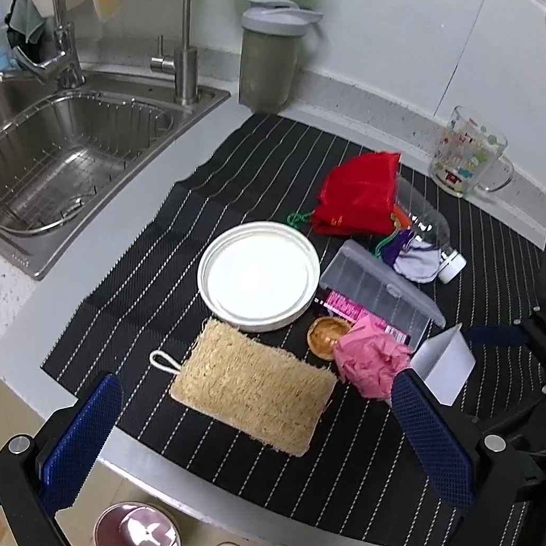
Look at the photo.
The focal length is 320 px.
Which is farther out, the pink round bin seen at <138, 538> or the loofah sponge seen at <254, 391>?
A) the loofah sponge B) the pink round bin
B
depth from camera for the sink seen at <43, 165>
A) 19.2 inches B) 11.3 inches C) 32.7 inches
A
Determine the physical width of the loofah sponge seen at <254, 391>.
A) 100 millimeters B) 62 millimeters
B
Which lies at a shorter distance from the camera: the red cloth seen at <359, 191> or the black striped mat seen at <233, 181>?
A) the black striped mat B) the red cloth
B
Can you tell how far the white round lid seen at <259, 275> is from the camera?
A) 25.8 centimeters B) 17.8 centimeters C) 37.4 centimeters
A
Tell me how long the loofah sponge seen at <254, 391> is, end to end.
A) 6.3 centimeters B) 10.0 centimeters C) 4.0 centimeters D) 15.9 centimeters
B
